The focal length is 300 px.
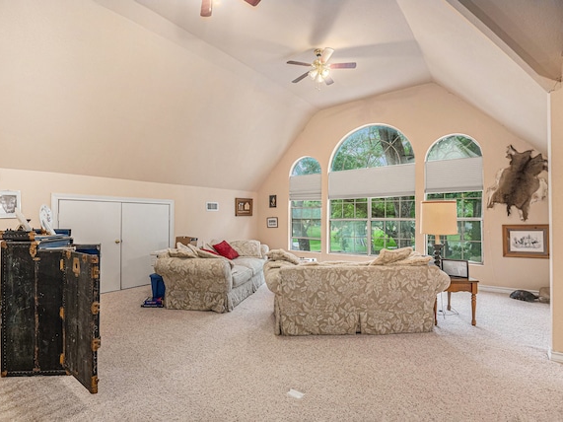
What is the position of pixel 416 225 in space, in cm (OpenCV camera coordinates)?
(263, 28, 602)

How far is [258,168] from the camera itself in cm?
749

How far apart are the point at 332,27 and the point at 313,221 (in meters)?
4.48

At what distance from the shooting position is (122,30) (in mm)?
3511

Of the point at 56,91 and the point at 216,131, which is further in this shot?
the point at 216,131

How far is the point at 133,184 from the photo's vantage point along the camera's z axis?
18.1 feet

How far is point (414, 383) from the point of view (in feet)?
7.81

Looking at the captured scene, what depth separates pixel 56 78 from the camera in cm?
351

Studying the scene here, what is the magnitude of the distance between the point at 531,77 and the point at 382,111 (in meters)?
3.71

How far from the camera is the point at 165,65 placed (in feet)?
13.6

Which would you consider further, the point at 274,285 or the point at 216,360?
the point at 274,285

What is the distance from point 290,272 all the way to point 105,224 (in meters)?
3.62

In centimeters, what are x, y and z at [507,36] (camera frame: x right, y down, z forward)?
(197, -152, 272)

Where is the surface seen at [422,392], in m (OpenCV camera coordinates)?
(1.03, 1.33, 2.25)

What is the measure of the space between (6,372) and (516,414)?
3746mm

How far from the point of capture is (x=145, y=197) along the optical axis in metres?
5.69

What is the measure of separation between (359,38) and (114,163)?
13.8 feet

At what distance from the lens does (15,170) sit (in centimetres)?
410

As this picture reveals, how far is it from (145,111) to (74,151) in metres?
1.19

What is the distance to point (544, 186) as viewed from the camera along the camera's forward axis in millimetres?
4943

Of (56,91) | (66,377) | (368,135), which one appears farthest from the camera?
(368,135)

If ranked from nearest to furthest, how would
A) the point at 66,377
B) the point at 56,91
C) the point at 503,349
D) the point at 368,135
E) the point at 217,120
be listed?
the point at 66,377 → the point at 503,349 → the point at 56,91 → the point at 217,120 → the point at 368,135
